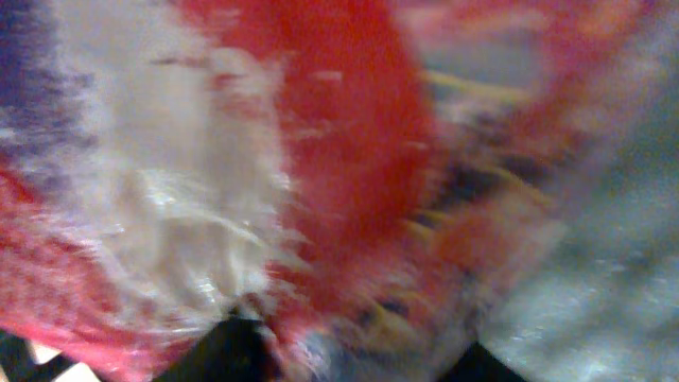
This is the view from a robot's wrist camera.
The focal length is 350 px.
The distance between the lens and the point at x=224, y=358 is 7.4 centimetres.
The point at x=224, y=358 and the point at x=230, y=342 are 0.4 centimetres apart.
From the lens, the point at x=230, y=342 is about 7.8 centimetres away.
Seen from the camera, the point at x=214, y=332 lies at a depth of 7.4 centimetres.
